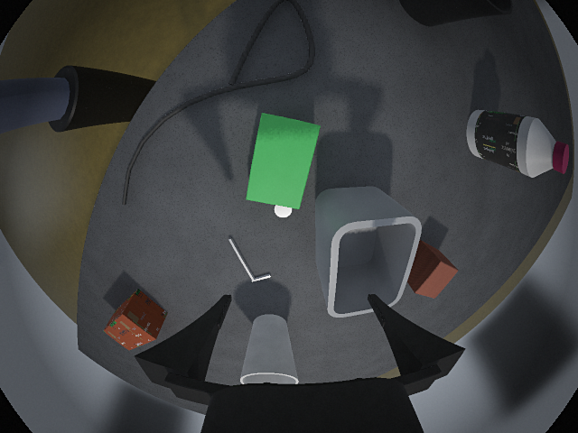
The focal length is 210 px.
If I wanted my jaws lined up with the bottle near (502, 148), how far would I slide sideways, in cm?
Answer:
Roughly 22.1 centimetres right.
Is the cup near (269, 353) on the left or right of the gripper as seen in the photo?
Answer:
Left, judging by the image.
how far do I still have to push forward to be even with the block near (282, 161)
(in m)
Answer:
Something like 0.041 metres.
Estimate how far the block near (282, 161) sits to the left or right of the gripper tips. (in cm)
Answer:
It comes to 1.4 centimetres left.
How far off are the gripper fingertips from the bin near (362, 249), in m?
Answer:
Roughly 0.125 metres.
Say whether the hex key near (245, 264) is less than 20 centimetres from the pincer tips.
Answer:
Yes
